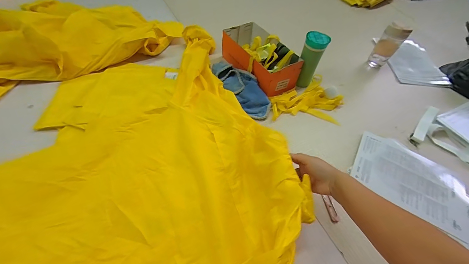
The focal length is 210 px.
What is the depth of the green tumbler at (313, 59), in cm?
73.3
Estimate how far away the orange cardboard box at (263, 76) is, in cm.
77.8
